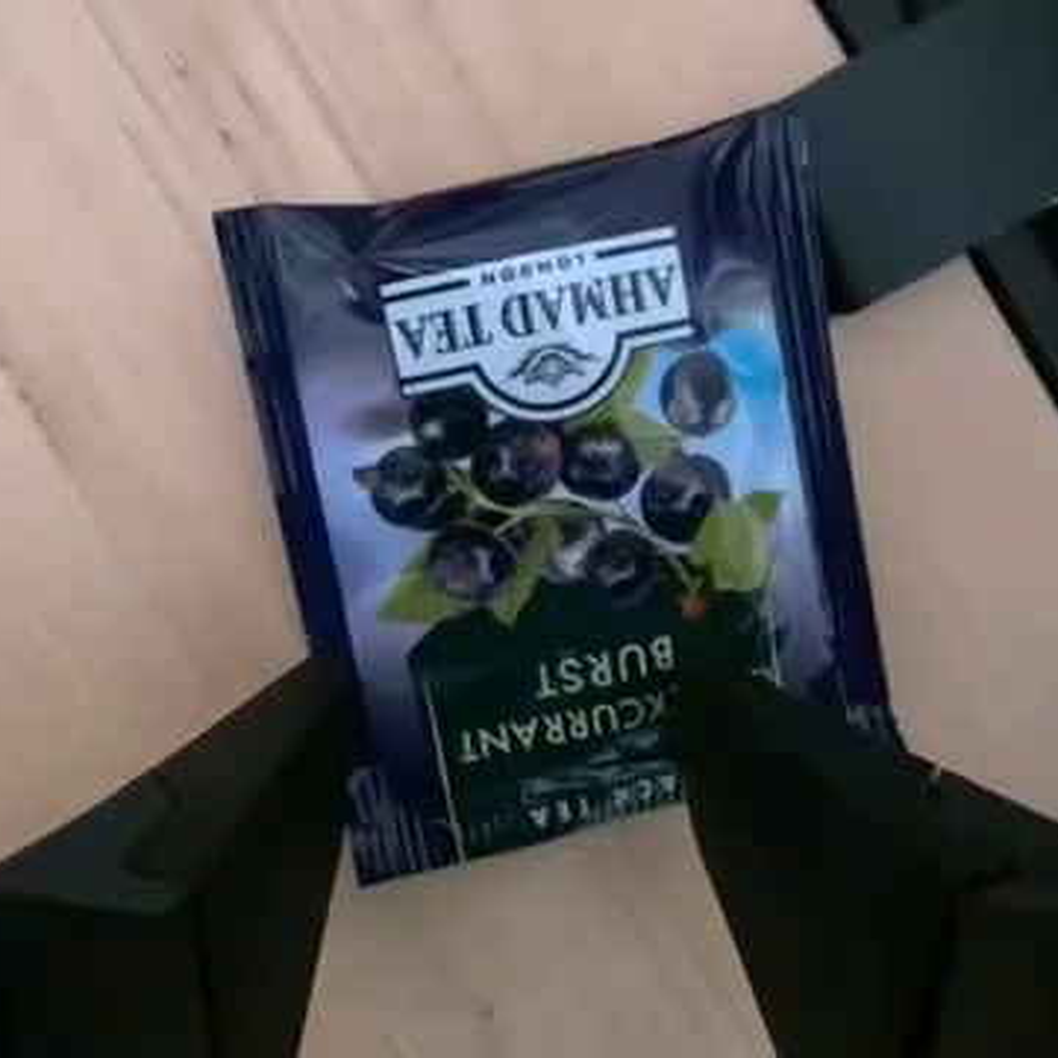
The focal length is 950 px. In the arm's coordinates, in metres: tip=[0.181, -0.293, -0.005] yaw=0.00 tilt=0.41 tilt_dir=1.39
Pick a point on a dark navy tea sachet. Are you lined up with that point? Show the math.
Dark navy tea sachet: pixel (556, 504)
Going straight down, the gripper lands at: (518, 703)
Offset right in the image ≈ 0.003 m
Offset up in the image ≈ 0.023 m
Image right, in the arm's axes = (cos(yaw), sin(yaw)) = (cos(0.00), sin(0.00)) = (1.000, 0.000)
Image up, in the arm's axes = (-sin(yaw), cos(yaw)) = (0.000, 1.000)
Move = offset right × image right + offset up × image up = 0.003 × (1.000, 0.000) + 0.023 × (0.000, 1.000) = (0.003, 0.023) m
Goal = tip + move = (0.181, -0.293) + (0.003, 0.023) = (0.184, -0.270) m
Length of the move = √(0.003² + 0.023²) = 0.023 m
Lined up (within 0.02 m)? 0.023 ≥ 0.02, so no
